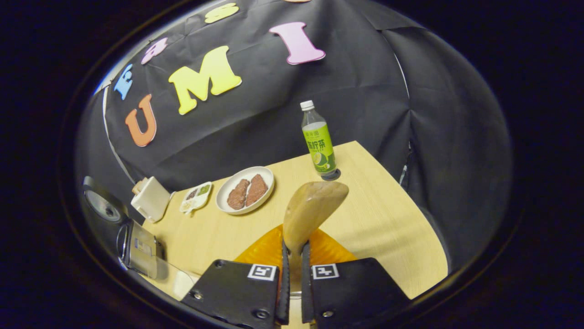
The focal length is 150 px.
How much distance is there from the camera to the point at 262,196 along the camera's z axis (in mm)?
356

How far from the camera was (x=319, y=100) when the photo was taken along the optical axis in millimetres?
539

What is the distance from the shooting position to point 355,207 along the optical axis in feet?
0.879

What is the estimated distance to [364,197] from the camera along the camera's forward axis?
28.1 cm

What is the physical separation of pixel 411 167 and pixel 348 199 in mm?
709

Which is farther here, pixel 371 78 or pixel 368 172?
pixel 371 78

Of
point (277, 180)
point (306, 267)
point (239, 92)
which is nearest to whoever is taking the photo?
point (306, 267)

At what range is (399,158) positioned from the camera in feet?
2.213

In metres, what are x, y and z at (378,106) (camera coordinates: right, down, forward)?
(0.396, -0.319, 0.530)

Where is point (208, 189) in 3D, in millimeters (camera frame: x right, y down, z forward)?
(-328, 97, 491)

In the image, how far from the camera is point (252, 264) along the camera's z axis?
6.5 cm

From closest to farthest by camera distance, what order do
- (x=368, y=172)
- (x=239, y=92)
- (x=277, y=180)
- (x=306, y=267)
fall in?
(x=306, y=267) < (x=368, y=172) < (x=277, y=180) < (x=239, y=92)

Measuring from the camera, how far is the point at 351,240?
212 millimetres

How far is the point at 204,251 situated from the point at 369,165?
1.669 ft

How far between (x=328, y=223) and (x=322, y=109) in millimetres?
502

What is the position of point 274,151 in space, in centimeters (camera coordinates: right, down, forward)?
(-8.2, -8.3, 65.2)

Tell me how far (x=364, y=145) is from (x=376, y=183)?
0.407 meters

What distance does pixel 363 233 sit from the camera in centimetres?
21.4

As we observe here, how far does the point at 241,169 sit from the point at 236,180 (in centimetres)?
21.1

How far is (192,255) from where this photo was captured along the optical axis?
25.0 cm

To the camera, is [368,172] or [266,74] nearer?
[368,172]

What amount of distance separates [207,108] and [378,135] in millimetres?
810

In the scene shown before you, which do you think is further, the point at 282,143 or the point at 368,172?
the point at 282,143
